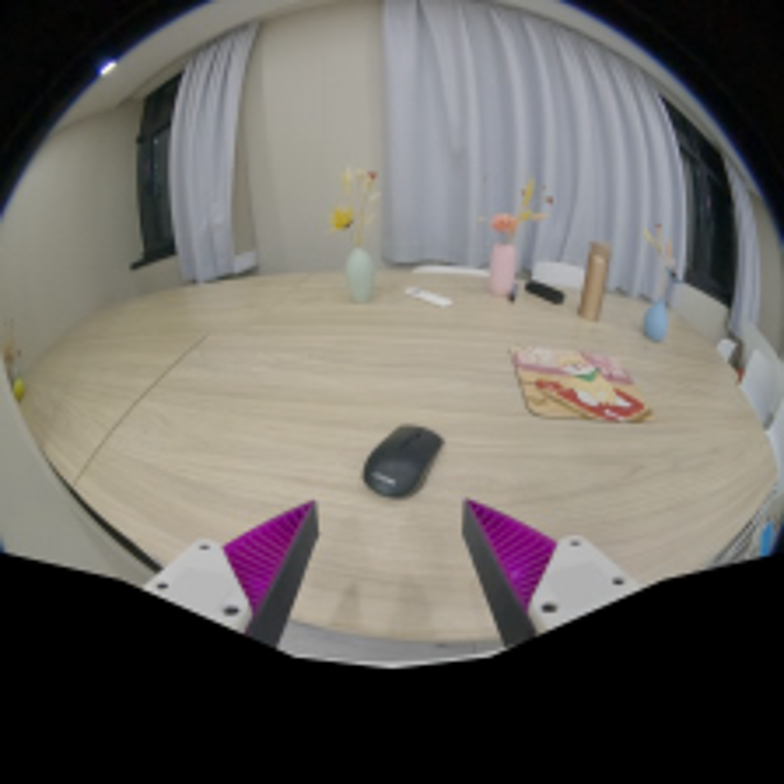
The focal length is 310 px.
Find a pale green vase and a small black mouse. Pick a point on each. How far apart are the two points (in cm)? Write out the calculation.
Pale green vase: at (362, 271), depth ≈ 67.5 cm
Small black mouse: at (397, 467), depth ≈ 29.7 cm
Gap across the image ≈ 36.2 cm
Depth gap = 67.5 − 29.7 = 37.8 cm
Total distance = √(gap across the image² + depth gap²) = √(36.2² + 37.8²) = 52.3 cm
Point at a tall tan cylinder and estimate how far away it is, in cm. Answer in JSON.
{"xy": [596, 264], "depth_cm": 59.2}
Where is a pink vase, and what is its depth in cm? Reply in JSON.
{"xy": [502, 264], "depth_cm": 72.3}
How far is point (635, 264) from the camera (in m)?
1.071
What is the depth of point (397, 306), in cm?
71.5
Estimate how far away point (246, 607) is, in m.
0.063
